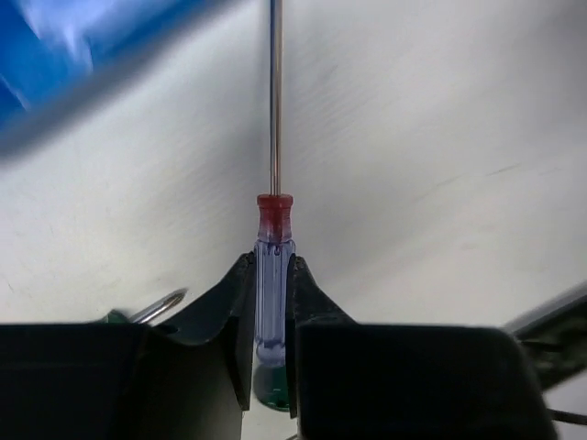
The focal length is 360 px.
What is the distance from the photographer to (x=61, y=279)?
0.199 metres

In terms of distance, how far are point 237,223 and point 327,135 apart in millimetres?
69

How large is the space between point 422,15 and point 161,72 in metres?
0.126

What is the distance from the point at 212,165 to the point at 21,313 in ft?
0.462

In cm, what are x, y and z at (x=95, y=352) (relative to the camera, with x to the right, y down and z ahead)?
(-1.8, 1.2, 3.3)

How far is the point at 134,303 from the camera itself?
8.49 inches

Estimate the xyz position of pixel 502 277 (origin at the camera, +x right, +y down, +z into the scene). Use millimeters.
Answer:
(161, 40, 267)

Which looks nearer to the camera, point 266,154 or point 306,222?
point 266,154

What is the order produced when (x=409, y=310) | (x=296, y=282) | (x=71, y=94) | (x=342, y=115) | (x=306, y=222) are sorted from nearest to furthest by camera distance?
(x=296, y=282), (x=71, y=94), (x=342, y=115), (x=306, y=222), (x=409, y=310)

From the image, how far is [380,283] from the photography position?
246mm

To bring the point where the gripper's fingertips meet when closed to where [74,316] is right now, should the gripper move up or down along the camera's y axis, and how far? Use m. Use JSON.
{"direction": "down", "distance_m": 0.039}

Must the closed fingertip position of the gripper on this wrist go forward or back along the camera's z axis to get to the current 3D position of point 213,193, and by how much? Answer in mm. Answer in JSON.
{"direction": "forward", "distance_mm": 44}

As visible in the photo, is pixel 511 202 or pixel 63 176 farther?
pixel 511 202

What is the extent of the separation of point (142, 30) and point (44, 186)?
3.51 inches

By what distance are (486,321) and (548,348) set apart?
3.40 inches

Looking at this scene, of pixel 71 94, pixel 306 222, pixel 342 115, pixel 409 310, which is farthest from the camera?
pixel 409 310

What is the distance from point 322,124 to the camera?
0.187 metres

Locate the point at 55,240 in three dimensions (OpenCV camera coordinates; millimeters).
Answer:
(-122, 9, 188)

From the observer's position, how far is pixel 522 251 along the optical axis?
0.258 m

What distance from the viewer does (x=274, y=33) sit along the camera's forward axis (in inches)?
6.39

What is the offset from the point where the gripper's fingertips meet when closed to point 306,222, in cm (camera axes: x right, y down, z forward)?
(1.7, -1.7, 6.3)

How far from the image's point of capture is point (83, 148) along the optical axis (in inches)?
6.70

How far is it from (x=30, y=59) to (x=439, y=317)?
292 millimetres

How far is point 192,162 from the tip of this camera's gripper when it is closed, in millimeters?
72

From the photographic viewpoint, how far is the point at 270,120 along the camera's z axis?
0.594ft

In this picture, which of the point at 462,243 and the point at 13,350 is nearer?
the point at 13,350

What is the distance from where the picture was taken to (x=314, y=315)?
85 millimetres
